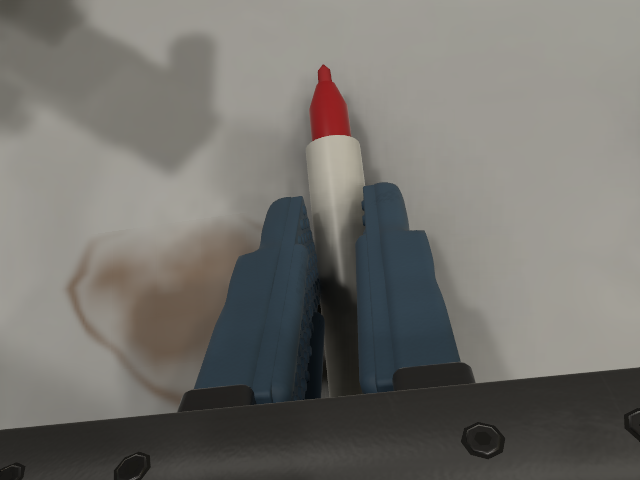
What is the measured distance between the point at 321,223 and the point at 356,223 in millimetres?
11

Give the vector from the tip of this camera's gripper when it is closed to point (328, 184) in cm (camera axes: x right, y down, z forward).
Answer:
(-0.4, -1.4, 0.0)

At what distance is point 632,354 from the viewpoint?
151mm

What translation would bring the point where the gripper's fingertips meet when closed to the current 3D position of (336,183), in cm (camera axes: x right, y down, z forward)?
(-0.1, -1.4, 0.0)

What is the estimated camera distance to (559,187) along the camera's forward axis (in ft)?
0.549

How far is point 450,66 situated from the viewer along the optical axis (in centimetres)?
18.5

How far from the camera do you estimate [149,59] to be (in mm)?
205

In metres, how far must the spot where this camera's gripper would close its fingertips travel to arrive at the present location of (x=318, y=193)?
0.013

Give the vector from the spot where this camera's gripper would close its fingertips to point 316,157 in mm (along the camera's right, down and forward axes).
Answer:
(-7, -23, 5)

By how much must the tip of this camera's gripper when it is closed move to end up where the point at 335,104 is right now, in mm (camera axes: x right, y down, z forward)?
(-1, -41, 11)

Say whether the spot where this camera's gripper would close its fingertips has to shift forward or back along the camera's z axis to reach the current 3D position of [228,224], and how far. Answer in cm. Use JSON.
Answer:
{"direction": "forward", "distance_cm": 2.7}

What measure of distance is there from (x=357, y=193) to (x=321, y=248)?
0.067ft

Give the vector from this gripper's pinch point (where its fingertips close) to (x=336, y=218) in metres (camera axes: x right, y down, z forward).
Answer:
(-0.001, -0.004, -0.003)

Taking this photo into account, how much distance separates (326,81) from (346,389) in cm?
10.0

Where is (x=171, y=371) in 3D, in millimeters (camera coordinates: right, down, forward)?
(-50, 44, 169)

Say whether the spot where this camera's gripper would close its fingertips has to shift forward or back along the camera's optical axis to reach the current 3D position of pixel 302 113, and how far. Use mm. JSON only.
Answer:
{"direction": "forward", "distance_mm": 35}

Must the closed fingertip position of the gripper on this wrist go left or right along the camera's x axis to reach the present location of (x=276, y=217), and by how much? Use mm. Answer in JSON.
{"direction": "left", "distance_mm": 18}

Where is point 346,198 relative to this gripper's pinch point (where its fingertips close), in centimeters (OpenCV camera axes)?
(0.2, -1.0, -0.1)

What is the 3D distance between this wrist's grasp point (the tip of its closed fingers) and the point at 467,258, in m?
0.045

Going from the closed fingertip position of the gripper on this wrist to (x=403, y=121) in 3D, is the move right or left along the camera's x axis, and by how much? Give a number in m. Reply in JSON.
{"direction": "right", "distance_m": 0.024}
